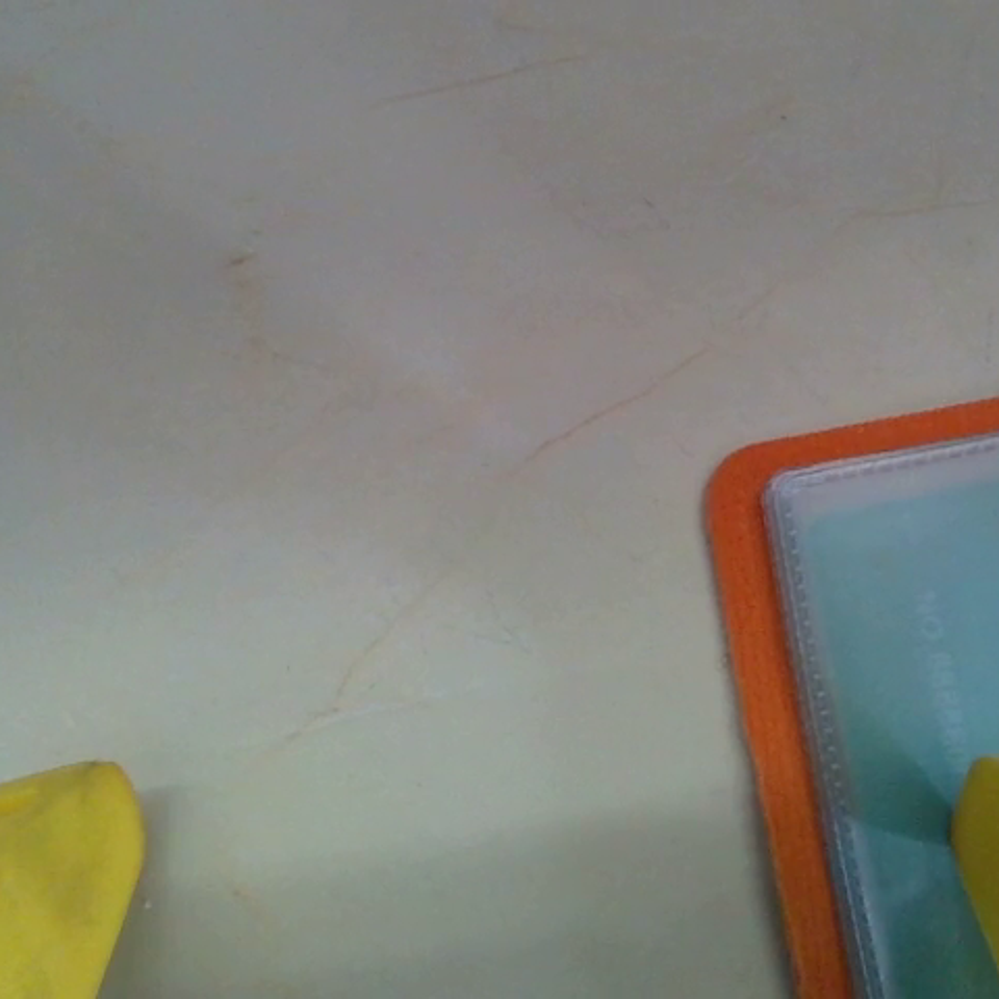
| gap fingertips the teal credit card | 0.060 metres |
